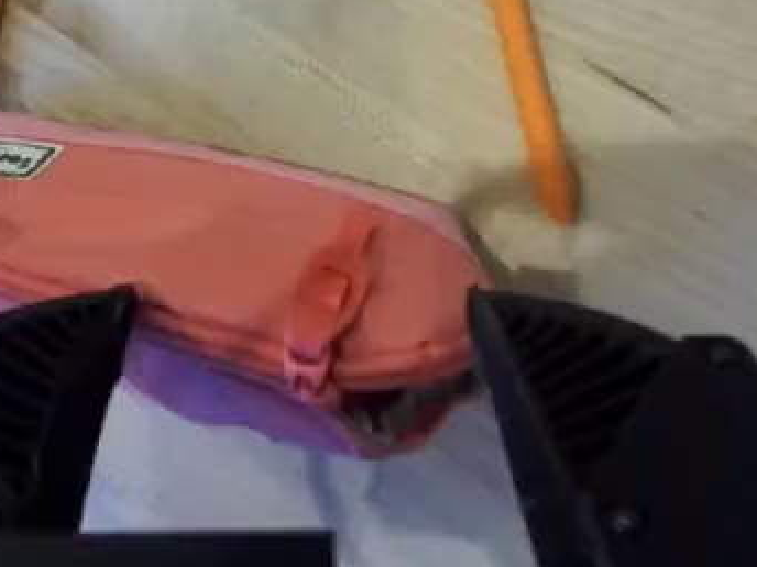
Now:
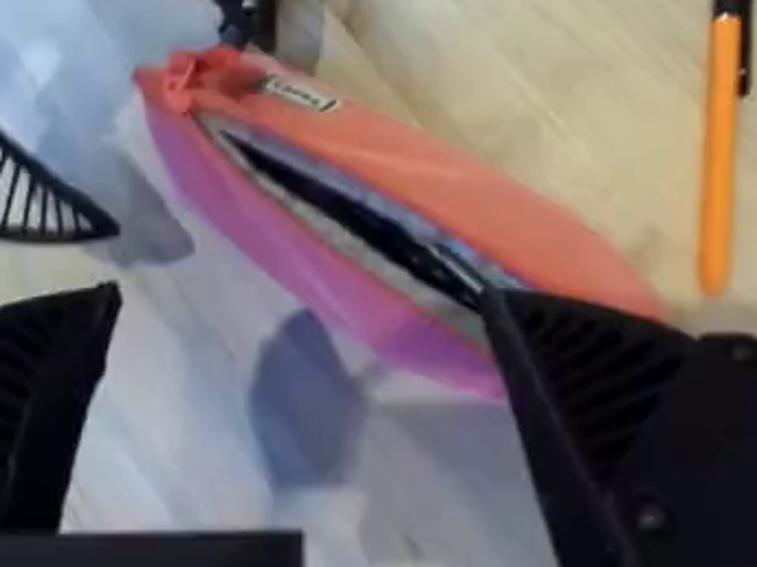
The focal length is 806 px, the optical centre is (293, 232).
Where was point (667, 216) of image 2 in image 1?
[488, 146]
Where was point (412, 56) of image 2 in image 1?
[156, 51]
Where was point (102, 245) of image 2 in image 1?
out of view
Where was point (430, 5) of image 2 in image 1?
out of view
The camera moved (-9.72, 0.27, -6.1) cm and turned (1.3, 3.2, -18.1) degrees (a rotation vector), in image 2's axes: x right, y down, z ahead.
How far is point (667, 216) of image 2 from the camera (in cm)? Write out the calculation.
Match in image 1: (488, 146)
Lens distortion: small
Corrected for the turn = (488, 146) rotated by (-1.3, -3.2, 18.1) degrees = (455, 222)
Disparity in x = 455 − 667 = -212 px
Pixels from centre = 455 − 293 = 162 px
Depth = (focal length × move right − pixels from centre × move ahead) / disparity = (806 × (-9.72) − 162 × (-6.1)) / (-212) = (-7834.32 − (-988.2)) / (-212) = -6846.12 / (-212) = 32.3 cm
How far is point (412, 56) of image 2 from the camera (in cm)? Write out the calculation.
Match in image 1: (156, 51)
Lens distortion: small
Corrected for the turn = (156, 51) rotated by (-1.3, -3.2, 18.1) degrees = (172, 28)
Disparity in x = 172 − 412 = -240 px
Pixels from centre = 172 − 293 = -121 px
Depth = (focal length × move right − pixels from centre × move ahead) / disparity = (806 × (-9.72) − (-121) × (-6.1)) / (-240) = (-7834.32 − 738.1) / (-240) = -8572.42 / (-240) = 35.7 cm
